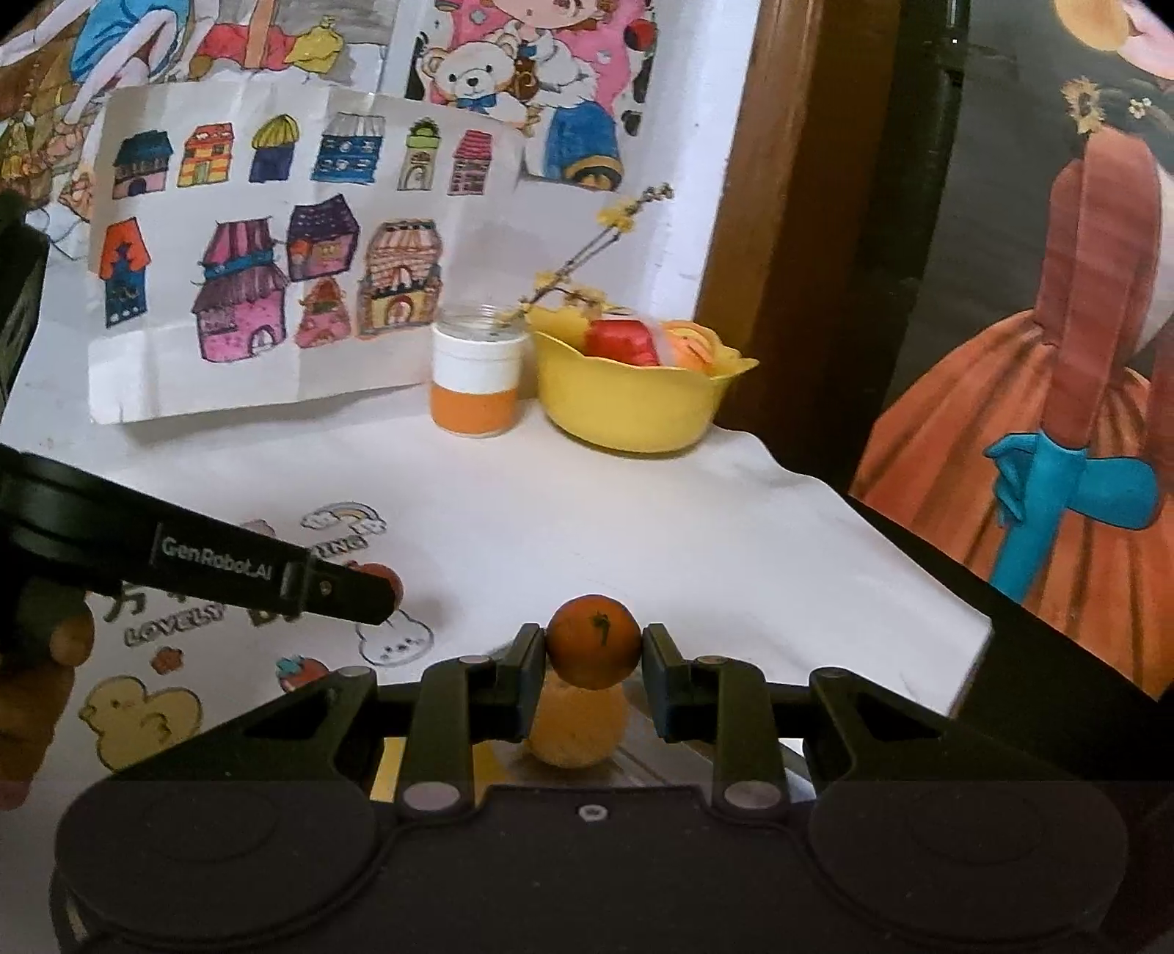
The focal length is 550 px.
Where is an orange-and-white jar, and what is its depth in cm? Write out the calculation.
Pixel: (477, 381)
Endpoints: (479, 437), (485, 305)
Apparent size = √((485 − 479)² + (437 − 305)²) = 132 px
Real size ≈ 11.6 cm
Distance from the camera = focal length × real size ÷ apparent size = 550 × 11.6 ÷ 132 = 48.3 cm
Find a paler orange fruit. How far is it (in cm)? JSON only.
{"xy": [580, 727], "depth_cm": 20.1}
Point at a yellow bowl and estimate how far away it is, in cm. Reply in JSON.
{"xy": [631, 411], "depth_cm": 44.6}
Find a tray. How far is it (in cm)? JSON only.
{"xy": [511, 762], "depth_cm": 21.5}
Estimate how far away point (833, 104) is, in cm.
43.9
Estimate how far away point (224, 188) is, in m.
0.28
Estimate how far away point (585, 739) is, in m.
0.20
